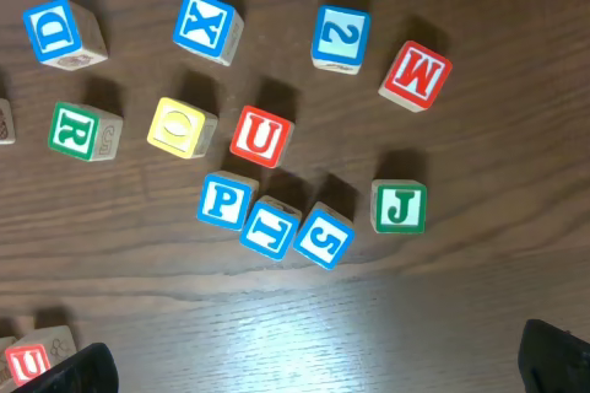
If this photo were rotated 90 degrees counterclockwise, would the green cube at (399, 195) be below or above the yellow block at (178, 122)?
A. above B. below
A
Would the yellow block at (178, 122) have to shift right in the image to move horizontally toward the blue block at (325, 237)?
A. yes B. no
A
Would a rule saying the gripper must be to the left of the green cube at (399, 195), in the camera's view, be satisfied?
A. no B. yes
B
